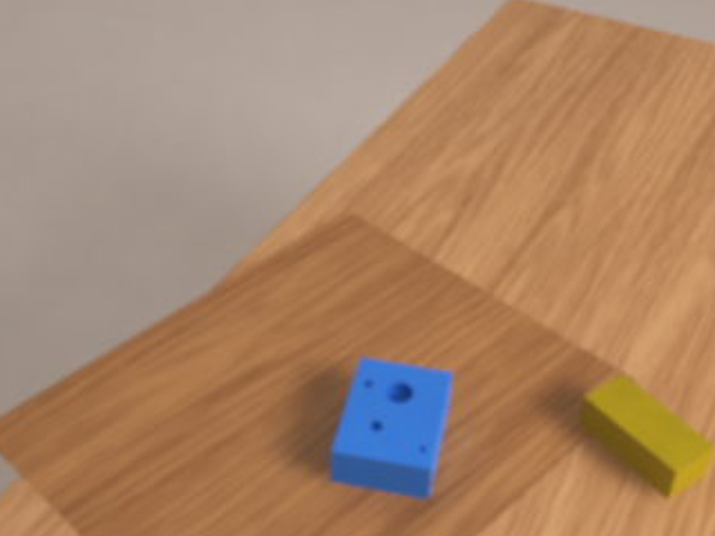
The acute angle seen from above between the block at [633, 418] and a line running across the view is 54°.
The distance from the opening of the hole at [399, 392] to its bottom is 10 millimetres.
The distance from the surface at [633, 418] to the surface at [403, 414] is 135 millimetres.
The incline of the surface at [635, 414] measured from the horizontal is 0°.
